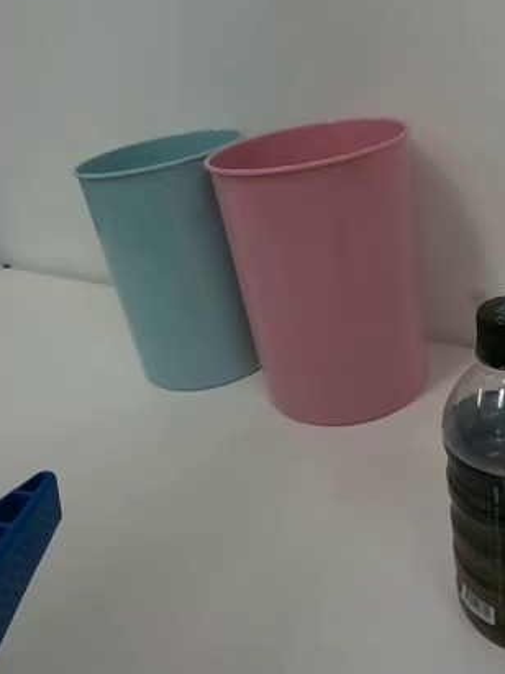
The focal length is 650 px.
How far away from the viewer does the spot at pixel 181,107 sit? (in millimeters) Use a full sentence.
The spot at pixel 181,107 appears at a camera distance of 686 millimeters.
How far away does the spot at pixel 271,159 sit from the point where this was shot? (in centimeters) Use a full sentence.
The distance from the camera to the spot at pixel 271,159 is 57.0 centimeters.
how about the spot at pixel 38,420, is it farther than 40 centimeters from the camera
Yes.
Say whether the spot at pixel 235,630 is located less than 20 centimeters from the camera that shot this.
No.
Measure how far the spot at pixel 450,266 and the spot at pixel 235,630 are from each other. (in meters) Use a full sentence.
Measured point to point, the spot at pixel 450,266 and the spot at pixel 235,630 are 0.356 meters apart.
